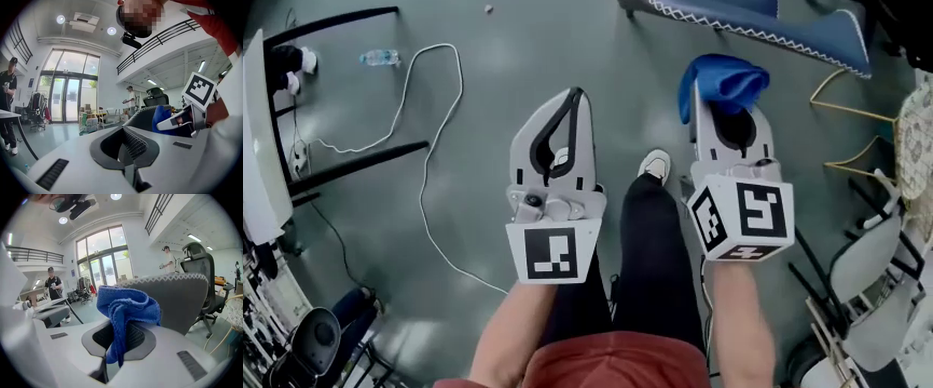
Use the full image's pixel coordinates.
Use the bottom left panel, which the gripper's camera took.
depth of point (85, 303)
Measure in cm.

Close to 265.9 cm.

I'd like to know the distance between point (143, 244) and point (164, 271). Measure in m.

Looks like 1.963 m.

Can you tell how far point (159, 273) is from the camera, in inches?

Its depth is about 114.3 in.

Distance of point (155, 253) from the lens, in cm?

The depth is 264.0 cm.

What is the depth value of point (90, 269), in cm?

Estimated at 331.6 cm.

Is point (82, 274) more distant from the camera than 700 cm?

no

